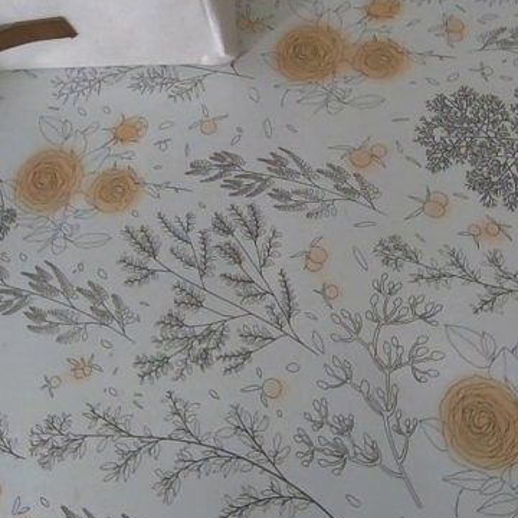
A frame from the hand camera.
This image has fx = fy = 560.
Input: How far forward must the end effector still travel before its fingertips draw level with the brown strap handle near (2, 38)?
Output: 242 mm
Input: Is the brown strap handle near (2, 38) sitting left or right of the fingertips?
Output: left
